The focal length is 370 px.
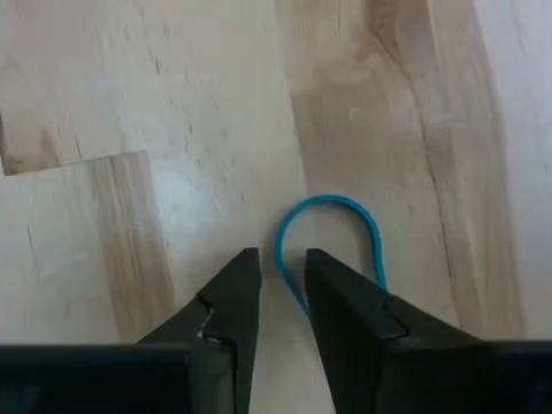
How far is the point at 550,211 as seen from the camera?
0.10 m

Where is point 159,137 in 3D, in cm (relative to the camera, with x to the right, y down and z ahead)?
(-3.0, -1.8, 9.5)

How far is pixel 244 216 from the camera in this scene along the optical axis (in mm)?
97

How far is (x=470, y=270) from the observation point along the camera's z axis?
10.0 cm

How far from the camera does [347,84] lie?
0.10 metres

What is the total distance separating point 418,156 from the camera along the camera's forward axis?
9.8cm

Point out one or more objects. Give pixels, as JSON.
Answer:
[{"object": "blue band", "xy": [331, 235]}]

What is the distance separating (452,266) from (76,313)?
0.10 meters

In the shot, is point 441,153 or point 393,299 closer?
point 393,299

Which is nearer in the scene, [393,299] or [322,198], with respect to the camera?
[393,299]

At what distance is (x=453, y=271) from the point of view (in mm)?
100

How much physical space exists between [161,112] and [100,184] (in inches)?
0.97

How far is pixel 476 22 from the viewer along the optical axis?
0.10 meters

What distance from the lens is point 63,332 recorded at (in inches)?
3.82

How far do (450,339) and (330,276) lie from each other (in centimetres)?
2.9

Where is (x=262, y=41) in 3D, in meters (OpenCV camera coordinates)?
(-0.003, -0.042, 0.094)

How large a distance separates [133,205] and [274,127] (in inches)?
1.64
